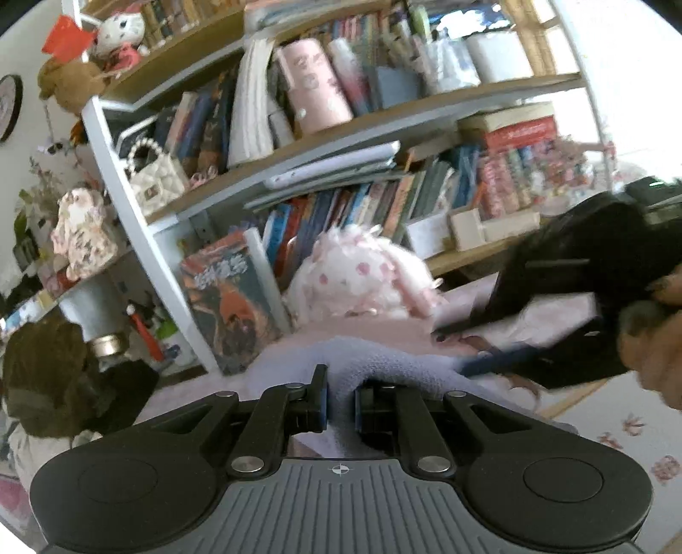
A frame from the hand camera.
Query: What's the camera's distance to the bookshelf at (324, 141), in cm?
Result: 46.5 cm
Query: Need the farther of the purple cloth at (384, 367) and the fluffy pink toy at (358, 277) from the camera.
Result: the fluffy pink toy
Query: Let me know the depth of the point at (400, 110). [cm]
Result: 44.2 cm
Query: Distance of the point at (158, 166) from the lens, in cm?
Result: 46.7 cm
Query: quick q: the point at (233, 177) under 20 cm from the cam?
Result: nope
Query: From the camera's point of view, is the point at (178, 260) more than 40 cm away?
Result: yep
